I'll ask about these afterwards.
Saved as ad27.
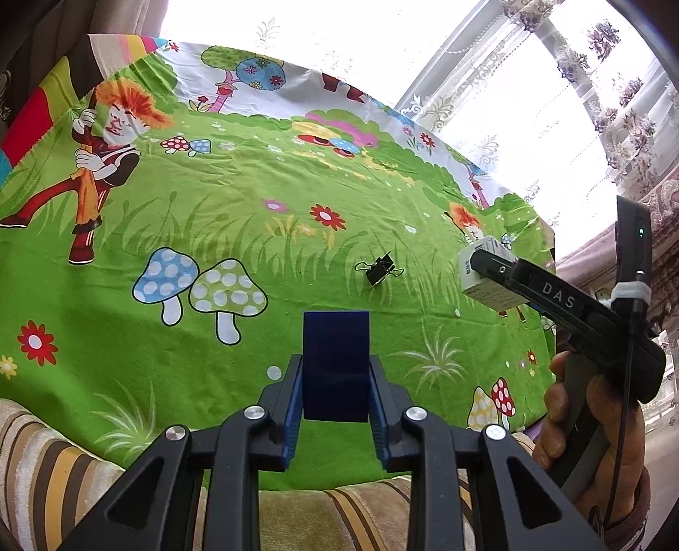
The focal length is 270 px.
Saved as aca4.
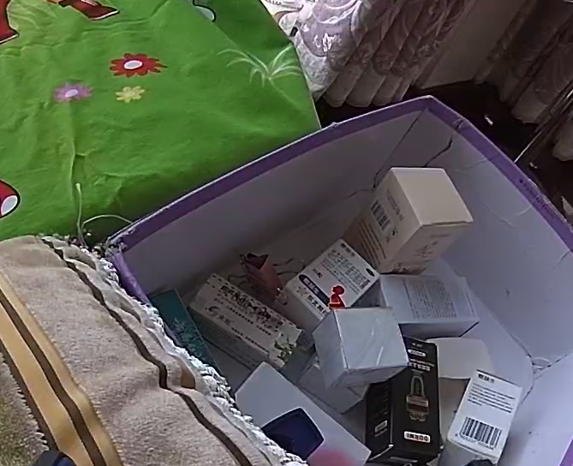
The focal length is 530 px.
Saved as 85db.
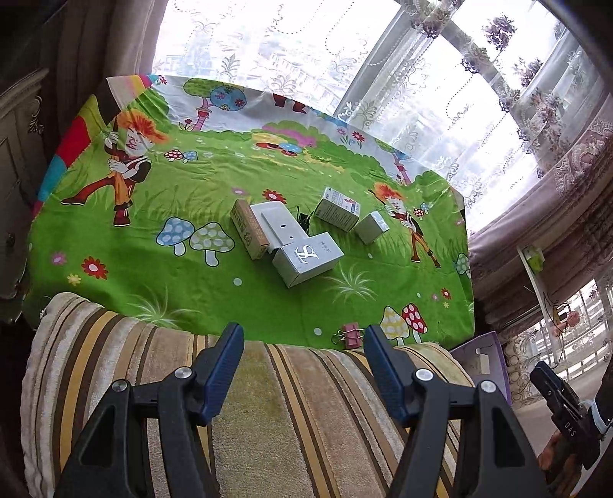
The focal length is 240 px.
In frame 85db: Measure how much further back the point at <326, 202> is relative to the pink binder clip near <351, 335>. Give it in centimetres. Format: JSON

{"answer_cm": 9.3}

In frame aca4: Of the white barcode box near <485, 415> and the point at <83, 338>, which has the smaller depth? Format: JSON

{"answer": "point at <83, 338>"}

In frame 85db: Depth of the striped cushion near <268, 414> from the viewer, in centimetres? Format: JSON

{"answer_cm": 13.2}

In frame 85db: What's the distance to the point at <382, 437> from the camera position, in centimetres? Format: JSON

{"answer_cm": 13.4}

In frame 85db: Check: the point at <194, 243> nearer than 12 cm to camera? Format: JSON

{"answer": false}

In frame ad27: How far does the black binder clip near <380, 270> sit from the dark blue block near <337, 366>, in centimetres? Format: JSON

{"answer_cm": 15.4}

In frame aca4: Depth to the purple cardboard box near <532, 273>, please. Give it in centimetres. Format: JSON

{"answer_cm": 41.3}

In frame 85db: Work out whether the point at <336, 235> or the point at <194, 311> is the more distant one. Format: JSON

{"answer": "point at <336, 235>"}

